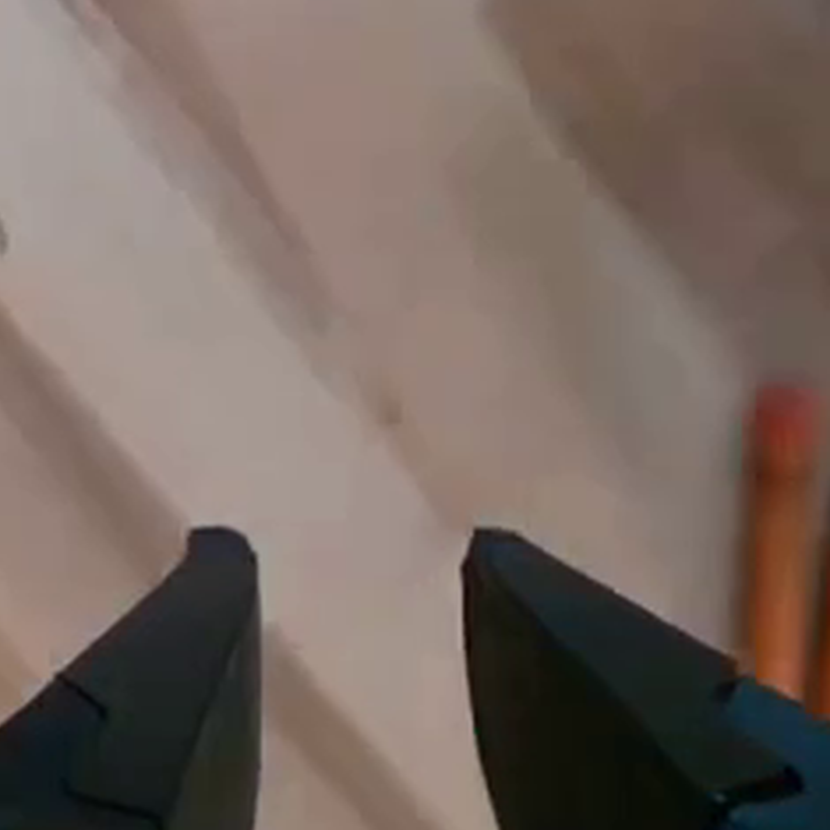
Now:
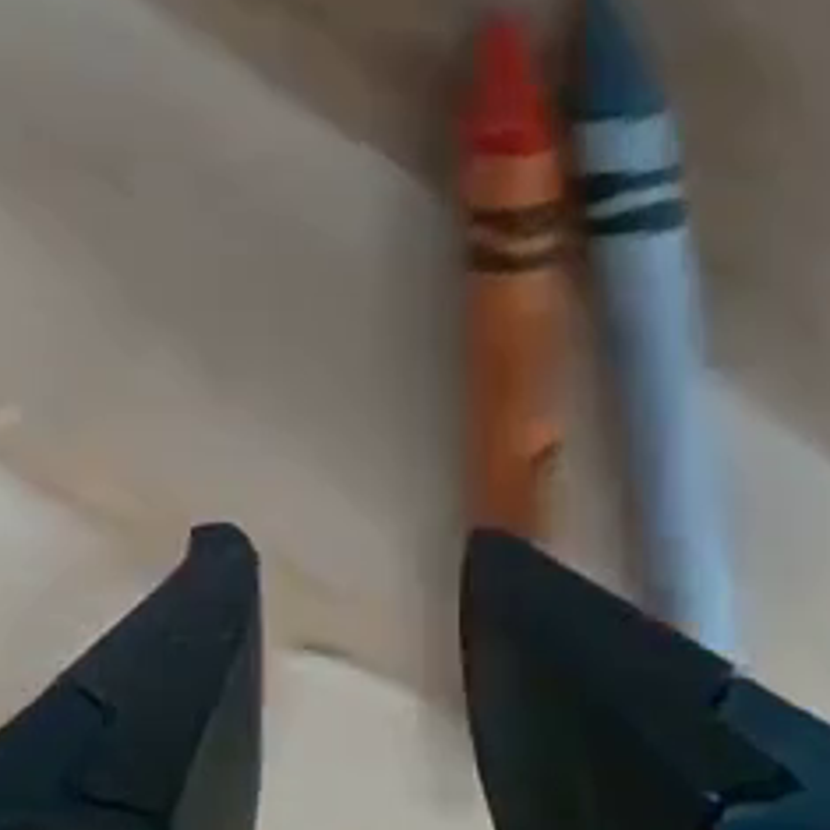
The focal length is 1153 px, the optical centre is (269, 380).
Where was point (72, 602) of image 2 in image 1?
hidden
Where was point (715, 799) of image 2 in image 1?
on the gripper
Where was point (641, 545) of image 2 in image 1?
out of view
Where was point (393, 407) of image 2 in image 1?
hidden
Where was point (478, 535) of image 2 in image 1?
on the gripper
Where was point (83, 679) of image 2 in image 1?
on the gripper
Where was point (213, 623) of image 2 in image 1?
on the gripper
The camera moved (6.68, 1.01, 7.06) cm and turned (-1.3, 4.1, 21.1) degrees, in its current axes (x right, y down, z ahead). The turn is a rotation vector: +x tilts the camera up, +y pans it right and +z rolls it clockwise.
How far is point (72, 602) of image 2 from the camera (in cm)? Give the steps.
Match in image 1: hidden, so can't triangulate
Estimated depth ≈ 13.5 cm
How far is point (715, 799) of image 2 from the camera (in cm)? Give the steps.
Match in image 1: it moves with the camera, so can't triangulate
Estimated depth ≈ 6.0 cm
